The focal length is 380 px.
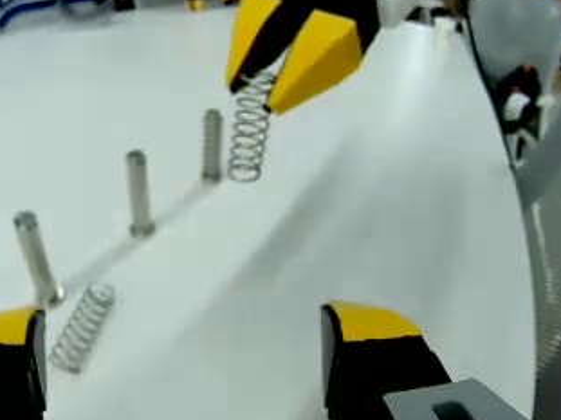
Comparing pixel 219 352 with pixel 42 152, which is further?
pixel 42 152

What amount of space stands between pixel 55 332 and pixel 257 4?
0.190 meters

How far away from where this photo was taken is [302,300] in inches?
8.44

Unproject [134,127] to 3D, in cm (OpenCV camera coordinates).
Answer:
(-14.9, -8.4, 36.6)

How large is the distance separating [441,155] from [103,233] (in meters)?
0.334

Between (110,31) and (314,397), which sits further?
(110,31)

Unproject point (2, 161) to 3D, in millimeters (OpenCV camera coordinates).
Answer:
(-249, -35, 278)

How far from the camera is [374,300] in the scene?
22.0 cm

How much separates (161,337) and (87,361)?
0.039 meters

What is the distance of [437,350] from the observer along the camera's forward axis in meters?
0.190

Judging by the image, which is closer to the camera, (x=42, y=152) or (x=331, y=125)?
(x=42, y=152)

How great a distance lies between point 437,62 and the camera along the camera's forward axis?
0.790 metres

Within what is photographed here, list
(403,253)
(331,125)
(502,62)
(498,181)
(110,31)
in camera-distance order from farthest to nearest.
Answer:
(502,62)
(110,31)
(331,125)
(498,181)
(403,253)

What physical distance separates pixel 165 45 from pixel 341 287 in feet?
2.134

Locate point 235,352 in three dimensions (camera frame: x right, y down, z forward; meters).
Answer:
(-0.018, 0.071, 0.180)

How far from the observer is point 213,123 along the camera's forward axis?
0.273 meters

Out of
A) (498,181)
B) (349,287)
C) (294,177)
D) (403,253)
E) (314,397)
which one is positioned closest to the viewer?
(314,397)

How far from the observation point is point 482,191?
1.087 ft

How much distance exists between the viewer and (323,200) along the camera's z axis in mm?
297

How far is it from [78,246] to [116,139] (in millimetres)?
158

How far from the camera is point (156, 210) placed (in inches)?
10.33

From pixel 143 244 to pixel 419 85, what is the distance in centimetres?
54.3

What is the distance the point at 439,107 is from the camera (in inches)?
20.41
